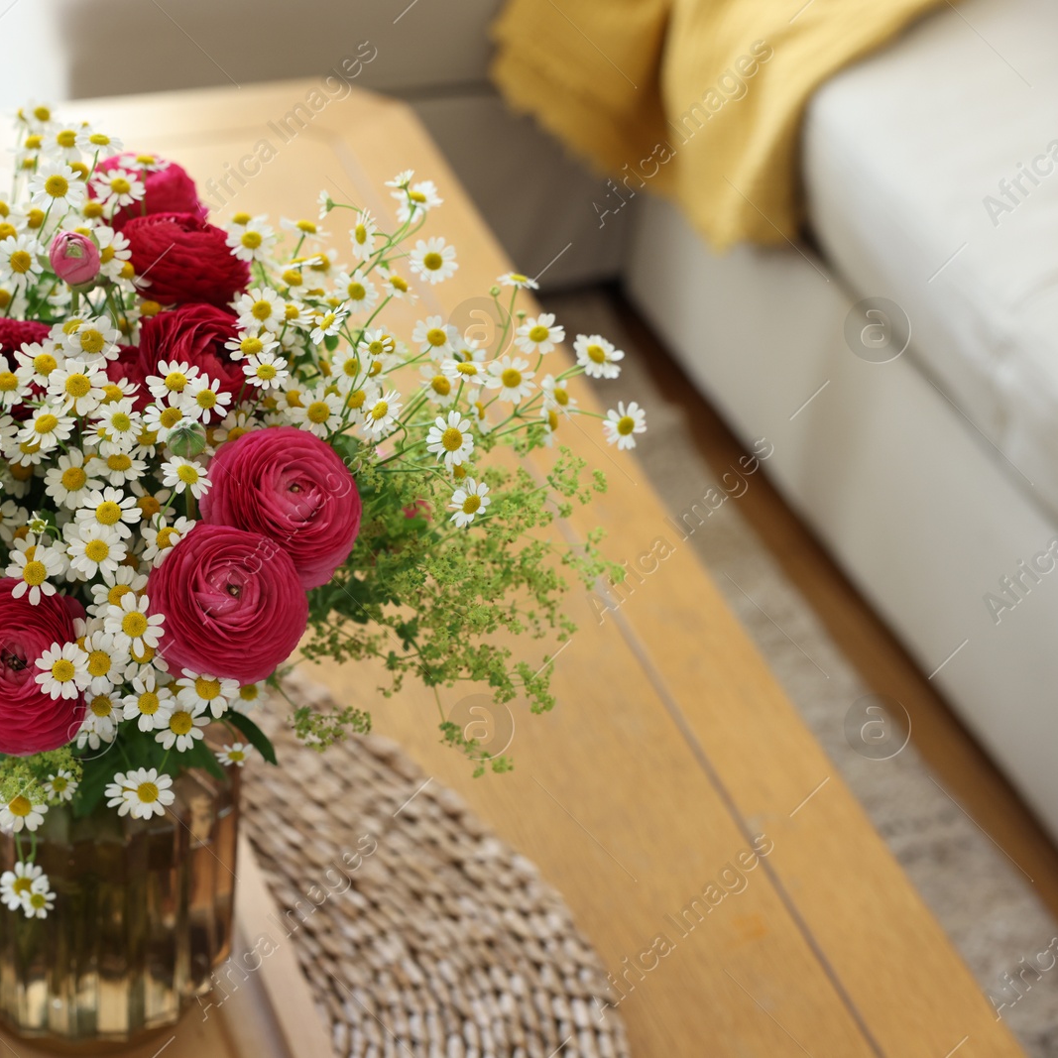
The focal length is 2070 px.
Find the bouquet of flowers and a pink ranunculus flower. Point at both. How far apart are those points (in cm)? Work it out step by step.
Bouquet of flowers: at (126, 463), depth ≈ 68.4 cm
Pink ranunculus flower: at (10, 669), depth ≈ 67.6 cm
Gap in the image plane ≈ 7.7 cm
Depth gap = 68.4 − 67.6 = 0.8 cm
Distance = √(gap in the image plane² + depth gap²) = √(7.7² + 0.8²) = 7.7 cm
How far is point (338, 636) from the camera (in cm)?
79.4
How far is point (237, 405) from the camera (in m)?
0.720
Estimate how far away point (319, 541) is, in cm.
67.1
